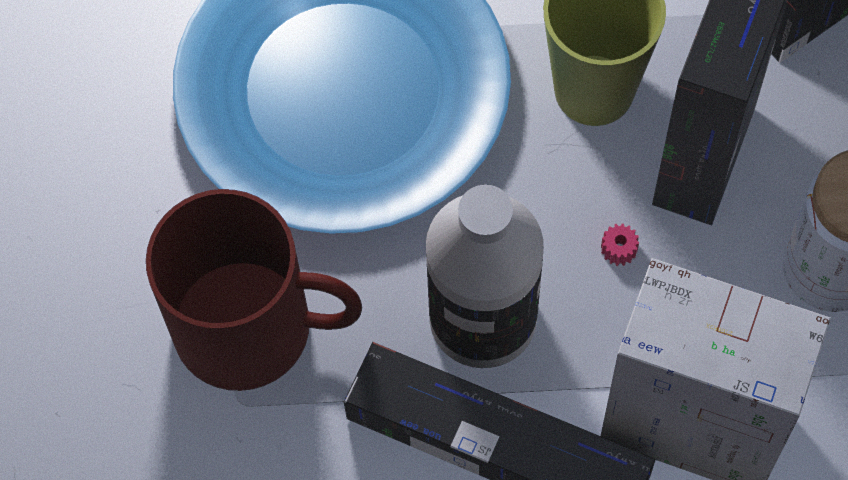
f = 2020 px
[request] what is distance of the box at (x=711, y=375) to the camera
In m, please.
[reply] 1.1 meters
[request] What depth does the camera see the bottle at (x=484, y=277) at, in m?
[reply] 1.1 meters
[request] Is it more than 0.8 meters from the camera to the point at (x=627, y=453)? True or false?
[reply] true
[request] how far away is the bottle at (x=484, y=277) from the mug at (x=233, y=280)
In m, please.
[reply] 0.2 meters
[request] Distance, the box at (x=711, y=375) to the gear at (x=619, y=238), in m?
[reply] 0.2 meters
